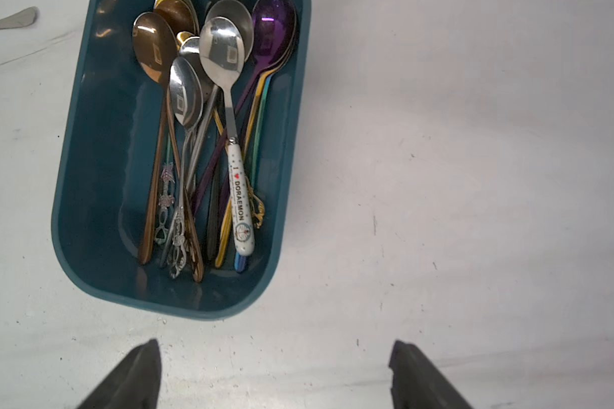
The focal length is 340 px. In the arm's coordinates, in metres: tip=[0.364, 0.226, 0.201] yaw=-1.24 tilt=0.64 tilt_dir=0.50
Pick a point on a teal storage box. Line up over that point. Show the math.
Teal storage box: pixel (102, 161)
Where the gripper would land: (304, 277)
Gap right in the picture ≈ -0.158 m
Gap up in the picture ≈ 0.084 m
Picture right, in the arm's axes = (cos(yaw), sin(yaw)) = (cos(-1.24), sin(-1.24)) = (0.325, -0.946)
Picture up, in the arm's axes = (-sin(yaw), cos(yaw)) = (0.946, 0.325)
Move = gap right × picture right + gap up × picture up = -0.158 × (0.325, -0.946) + 0.084 × (0.946, 0.325) = (0.028, 0.177) m
New position = tip + move = (0.364, 0.226) + (0.028, 0.177) = (0.392, 0.403) m
Length of the move = √(0.028² + 0.177²) = 0.179 m
Already lined up (within 0.02 m)? 0.179 ≥ 0.02, so no
